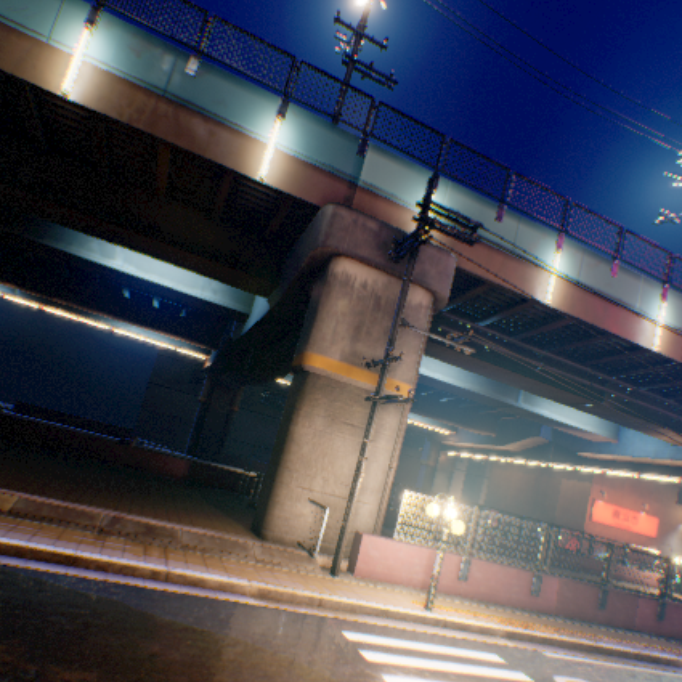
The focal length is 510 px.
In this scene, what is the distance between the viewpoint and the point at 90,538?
9.11 meters

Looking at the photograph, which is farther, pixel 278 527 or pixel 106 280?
pixel 106 280

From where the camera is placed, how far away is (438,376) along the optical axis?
2581 centimetres

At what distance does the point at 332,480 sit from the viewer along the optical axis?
43.6 feet

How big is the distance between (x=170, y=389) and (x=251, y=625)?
47.2 meters

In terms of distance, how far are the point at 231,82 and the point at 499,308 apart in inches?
453

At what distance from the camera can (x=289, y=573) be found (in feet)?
33.9

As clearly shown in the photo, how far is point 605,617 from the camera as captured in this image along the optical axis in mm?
13926

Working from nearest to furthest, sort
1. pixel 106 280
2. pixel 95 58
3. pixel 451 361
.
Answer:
pixel 95 58
pixel 451 361
pixel 106 280

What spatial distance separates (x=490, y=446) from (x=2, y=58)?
37783 mm

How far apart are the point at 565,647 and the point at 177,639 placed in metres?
9.01

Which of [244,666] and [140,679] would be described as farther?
[244,666]

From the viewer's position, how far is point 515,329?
20638 mm

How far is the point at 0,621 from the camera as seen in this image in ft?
18.0

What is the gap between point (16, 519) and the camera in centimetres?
913

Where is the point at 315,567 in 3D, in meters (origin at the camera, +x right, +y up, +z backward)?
(-0.58, -5.14, -11.23)

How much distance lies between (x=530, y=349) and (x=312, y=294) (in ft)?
34.0

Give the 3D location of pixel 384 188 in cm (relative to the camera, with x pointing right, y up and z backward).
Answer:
(130, 450, -1583)

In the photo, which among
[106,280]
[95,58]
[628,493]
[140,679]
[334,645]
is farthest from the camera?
[628,493]

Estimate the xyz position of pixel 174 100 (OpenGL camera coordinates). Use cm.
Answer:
(-436, 623, -1401)

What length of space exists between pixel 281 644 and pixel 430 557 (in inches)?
249

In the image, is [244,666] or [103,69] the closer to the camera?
[244,666]

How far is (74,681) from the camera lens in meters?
4.65
